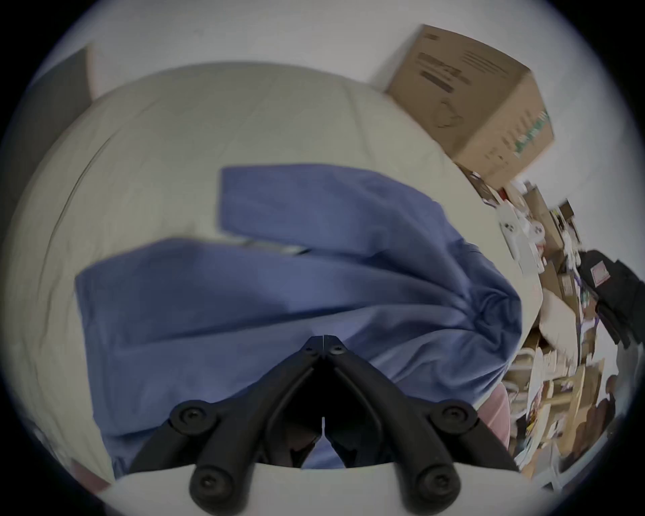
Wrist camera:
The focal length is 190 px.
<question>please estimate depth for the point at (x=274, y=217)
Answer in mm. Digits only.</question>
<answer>175</answer>
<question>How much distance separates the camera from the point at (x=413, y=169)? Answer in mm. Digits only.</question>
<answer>317</answer>
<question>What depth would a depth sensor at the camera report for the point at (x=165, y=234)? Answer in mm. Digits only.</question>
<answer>133</answer>
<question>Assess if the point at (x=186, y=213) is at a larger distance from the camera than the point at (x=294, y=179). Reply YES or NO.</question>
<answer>NO</answer>
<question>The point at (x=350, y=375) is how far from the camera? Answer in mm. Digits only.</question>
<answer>68</answer>
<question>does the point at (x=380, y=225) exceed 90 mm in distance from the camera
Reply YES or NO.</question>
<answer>YES</answer>
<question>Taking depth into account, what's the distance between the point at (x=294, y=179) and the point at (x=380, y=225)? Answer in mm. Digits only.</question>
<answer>108</answer>
